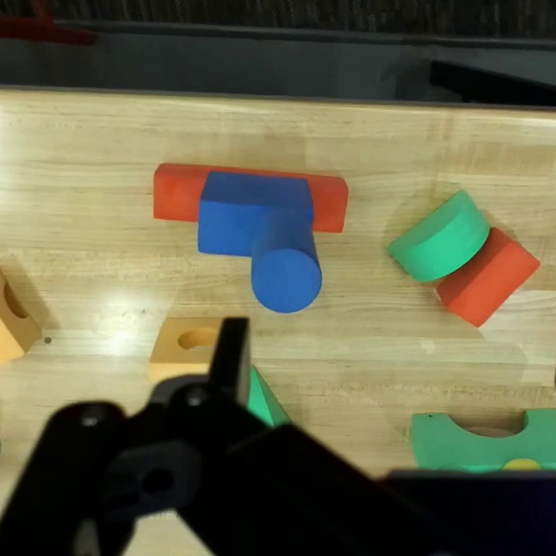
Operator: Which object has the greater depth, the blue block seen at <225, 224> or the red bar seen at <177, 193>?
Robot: red bar
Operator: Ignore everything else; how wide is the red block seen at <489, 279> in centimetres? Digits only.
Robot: 4.4
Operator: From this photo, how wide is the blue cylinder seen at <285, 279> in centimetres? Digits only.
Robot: 3.4
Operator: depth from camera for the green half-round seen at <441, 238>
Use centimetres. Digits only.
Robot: 45.0
